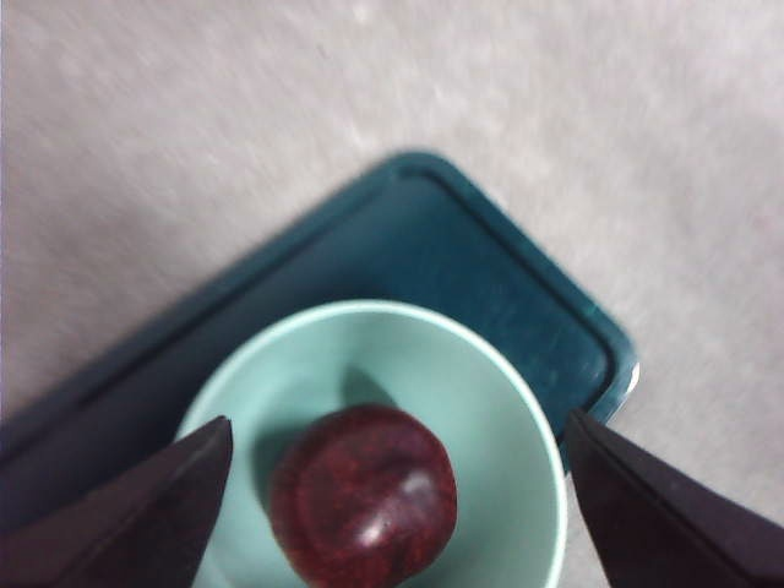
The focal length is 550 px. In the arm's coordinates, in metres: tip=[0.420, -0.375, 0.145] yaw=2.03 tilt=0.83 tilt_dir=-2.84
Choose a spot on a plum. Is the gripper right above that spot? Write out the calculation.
Plum: pixel (364, 496)
Going straight down, the gripper lands at: (374, 468)
Gap right in the image ≈ -0.003 m
Gap up in the image ≈ -0.008 m
Image right, in the arm's axes = (cos(yaw), sin(yaw)) = (cos(2.03), sin(2.03)) = (-0.443, 0.896)
Image up, in the arm's axes = (-sin(yaw), cos(yaw)) = (-0.896, -0.443)
Move = gap right · image right + gap up · image up = -0.003 · (-0.443, 0.896) + (-0.008) · (-0.896, -0.443) = (0.008, 0.001) m
New position = tip + move = (0.420, -0.375) + (0.008, 0.001) = (0.428, -0.374) m
Distance to move = √(0.008² + 0.001²) = 0.008 m
Lined up (within 0.02 m)? 0.008 < 0.02, so yes
